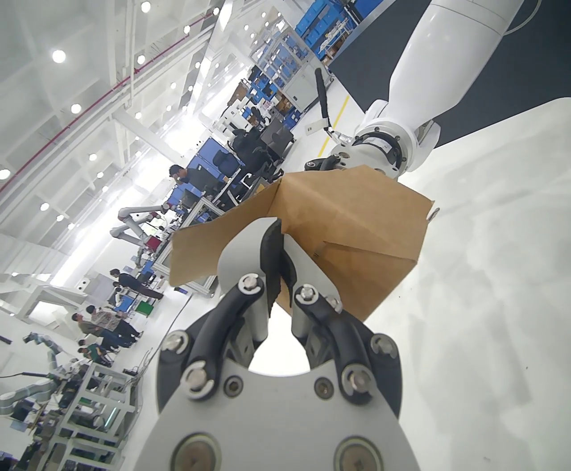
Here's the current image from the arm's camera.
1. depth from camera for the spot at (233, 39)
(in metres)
6.02 m
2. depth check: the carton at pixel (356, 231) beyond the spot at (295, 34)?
nope
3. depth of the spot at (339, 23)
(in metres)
4.84 m
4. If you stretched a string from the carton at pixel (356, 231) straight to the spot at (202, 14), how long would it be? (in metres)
8.72 m
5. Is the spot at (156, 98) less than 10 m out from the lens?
yep
